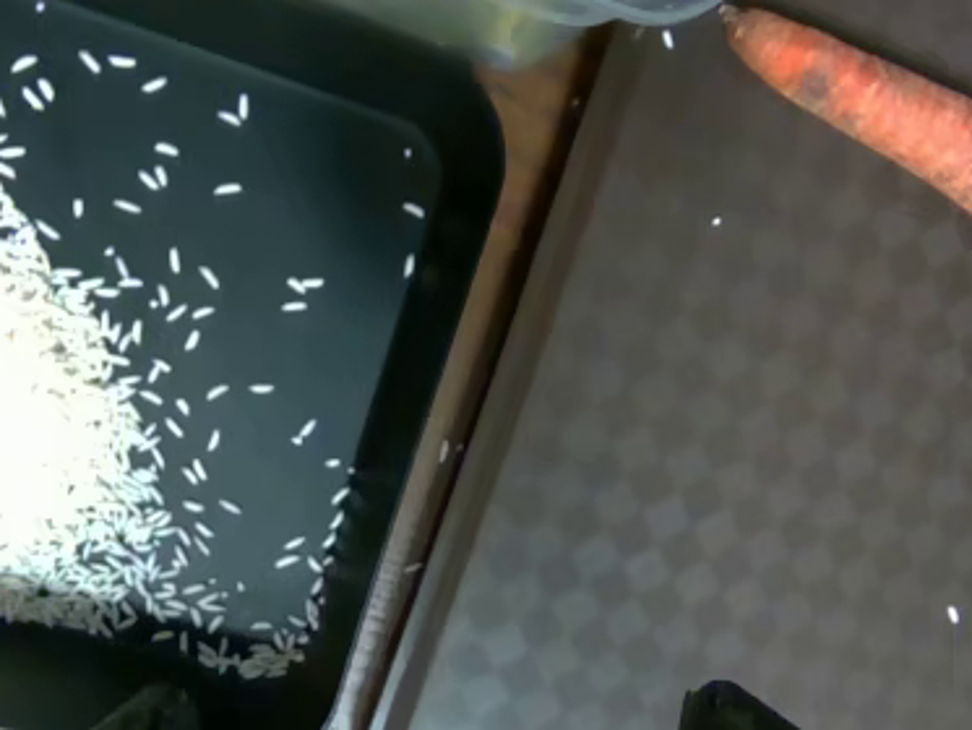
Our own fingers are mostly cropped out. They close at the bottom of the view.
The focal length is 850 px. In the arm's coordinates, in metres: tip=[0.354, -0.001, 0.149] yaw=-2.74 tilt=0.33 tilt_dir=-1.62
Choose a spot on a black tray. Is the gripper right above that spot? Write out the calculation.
Black tray: pixel (366, 97)
Where the gripper would land: (350, 461)
Error right in the image ~ 0.005 m
Error up in the image ~ 0.100 m
Image right, in the arm's axes = (cos(yaw), sin(yaw)) = (cos(-2.74), sin(-2.74)) = (-0.920, -0.391)
Image up, in the arm's axes = (-sin(yaw), cos(yaw)) = (0.391, -0.920)
Move = error right * image right + error up * image up = 0.005 * (-0.920, -0.391) + 0.100 * (0.391, -0.920) = (0.035, -0.094) m
New position = tip + move = (0.354, -0.001) + (0.035, -0.094) = (0.389, -0.095) m
Distance to move = sqrt(0.035**2 + (-0.094)**2) = 0.100 m
Lined up (within 0.02 m)? 0.100 >= 0.02, so no
